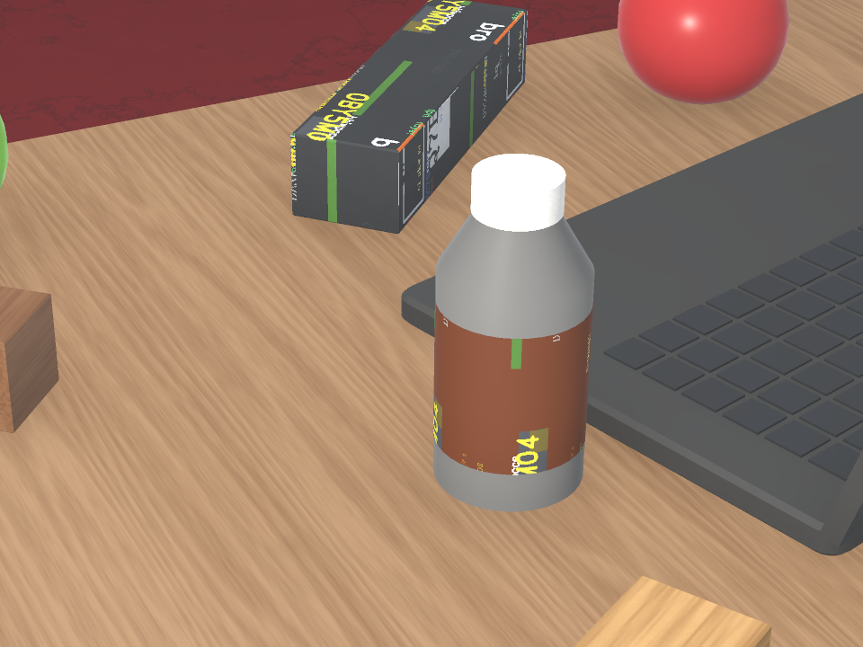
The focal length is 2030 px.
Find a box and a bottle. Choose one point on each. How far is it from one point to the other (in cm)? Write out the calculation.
Box: at (408, 115), depth ≈ 86.6 cm
Bottle: at (512, 342), depth ≈ 64.8 cm
Offset in the image plane ≈ 10.1 cm
Depth offset = 86.6 − 64.8 = 21.8 cm
Straight-line distance = √(offset in the image plane² + depth offset²) = √(10.1² + 21.8²) = 24.0 cm
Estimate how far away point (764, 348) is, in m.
0.752
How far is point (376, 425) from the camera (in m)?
0.726
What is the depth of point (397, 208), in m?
0.848
